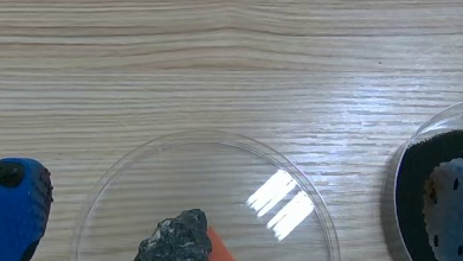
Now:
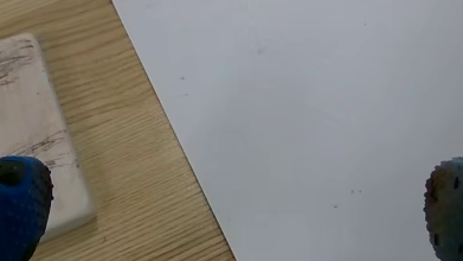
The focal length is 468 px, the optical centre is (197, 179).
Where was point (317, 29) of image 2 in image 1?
out of view
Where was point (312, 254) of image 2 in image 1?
out of view
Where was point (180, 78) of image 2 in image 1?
out of view
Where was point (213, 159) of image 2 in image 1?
out of view
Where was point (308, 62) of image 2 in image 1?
out of view
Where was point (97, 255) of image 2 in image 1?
out of view
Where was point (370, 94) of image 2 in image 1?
out of view
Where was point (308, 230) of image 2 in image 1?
out of view
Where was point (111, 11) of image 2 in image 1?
out of view
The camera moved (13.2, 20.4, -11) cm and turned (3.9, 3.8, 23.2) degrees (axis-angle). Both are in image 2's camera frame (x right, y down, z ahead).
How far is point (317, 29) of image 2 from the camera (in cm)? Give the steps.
In image 1: out of view, so can't triangulate
Estimated depth ≈ 23.4 cm
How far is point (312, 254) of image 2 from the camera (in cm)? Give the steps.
In image 1: out of view, so can't triangulate
Estimated depth ≈ 19.2 cm
